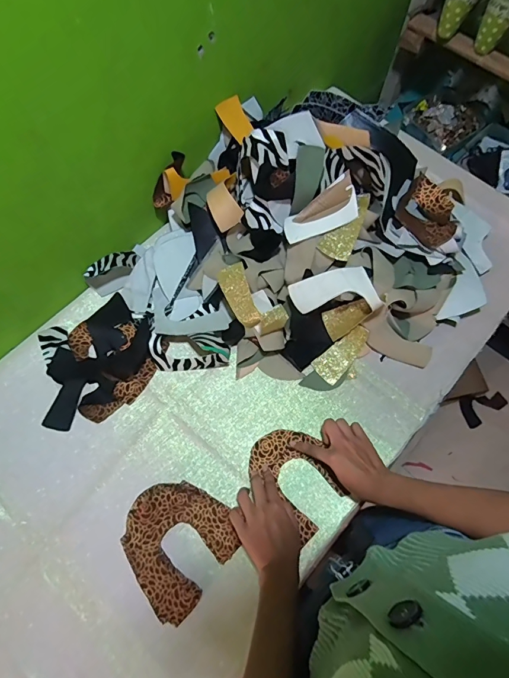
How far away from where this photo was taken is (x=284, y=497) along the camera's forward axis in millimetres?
599

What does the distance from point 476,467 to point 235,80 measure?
136.9 cm

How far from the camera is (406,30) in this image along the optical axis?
0.83 m

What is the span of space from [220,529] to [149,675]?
7.90 inches

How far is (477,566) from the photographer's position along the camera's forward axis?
0.24 m

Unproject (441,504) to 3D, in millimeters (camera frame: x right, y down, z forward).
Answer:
(222, 196, 456)

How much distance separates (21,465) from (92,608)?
238mm

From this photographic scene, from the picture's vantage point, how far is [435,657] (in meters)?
0.21

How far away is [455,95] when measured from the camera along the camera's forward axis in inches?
43.96

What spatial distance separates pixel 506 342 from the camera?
138.6 centimetres

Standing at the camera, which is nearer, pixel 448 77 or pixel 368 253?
pixel 368 253

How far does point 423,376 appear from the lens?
67.6 cm

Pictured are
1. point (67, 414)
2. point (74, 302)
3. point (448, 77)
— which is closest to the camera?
point (67, 414)

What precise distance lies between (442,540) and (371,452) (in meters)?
0.26

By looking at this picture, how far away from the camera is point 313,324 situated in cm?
67.1

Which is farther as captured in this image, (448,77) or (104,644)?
(448,77)

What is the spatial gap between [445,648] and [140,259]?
2.168 ft

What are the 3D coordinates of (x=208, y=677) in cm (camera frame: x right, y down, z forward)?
(-6.0, 44.9, 51.4)

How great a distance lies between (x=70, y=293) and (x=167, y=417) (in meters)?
0.29

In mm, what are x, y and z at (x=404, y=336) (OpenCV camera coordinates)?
(273, -5, 699)

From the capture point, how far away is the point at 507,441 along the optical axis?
4.475 feet

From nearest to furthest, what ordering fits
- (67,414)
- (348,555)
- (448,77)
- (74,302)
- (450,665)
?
(450,665) → (348,555) → (67,414) → (74,302) → (448,77)
